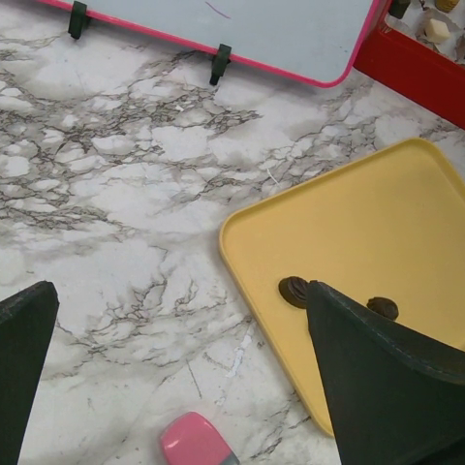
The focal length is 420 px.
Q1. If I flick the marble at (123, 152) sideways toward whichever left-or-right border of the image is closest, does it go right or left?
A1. Left.

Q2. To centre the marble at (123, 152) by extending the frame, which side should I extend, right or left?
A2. Left.

